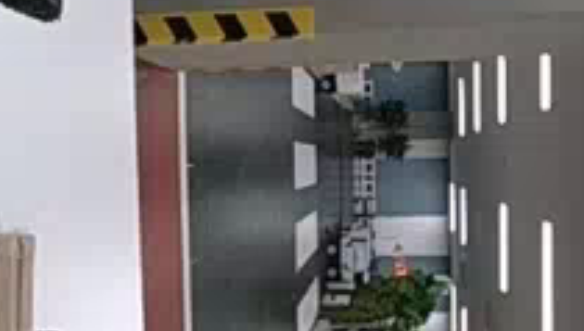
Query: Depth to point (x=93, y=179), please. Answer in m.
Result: 0.51
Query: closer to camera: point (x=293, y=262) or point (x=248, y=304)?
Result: point (x=248, y=304)
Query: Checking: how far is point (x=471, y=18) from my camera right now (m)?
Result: 2.04
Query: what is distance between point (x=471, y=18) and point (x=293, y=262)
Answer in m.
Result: 4.68
